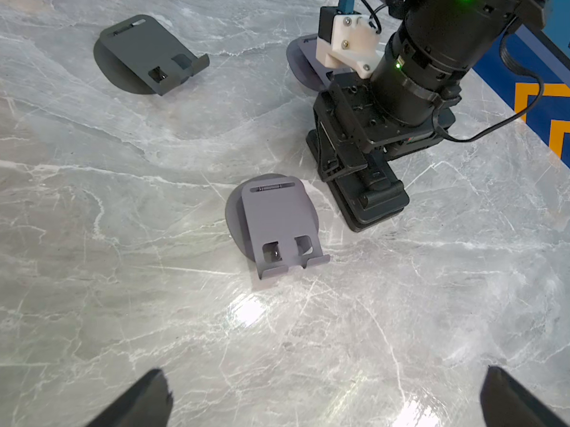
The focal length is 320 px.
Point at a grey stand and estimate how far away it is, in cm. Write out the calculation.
Pixel: (271, 216)
Endpoints: (233, 238), (316, 212)
Apparent size = sqrt((316 - 233)^2 + (238 - 212)^2) = 87 px
Physical size ≈ 7.5 cm
Distance = focal length * physical size / apparent size = 320 * 7.5 / 87 = 27.6 cm
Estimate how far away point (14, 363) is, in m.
0.20
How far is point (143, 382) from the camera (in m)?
0.09
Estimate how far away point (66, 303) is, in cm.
22.1
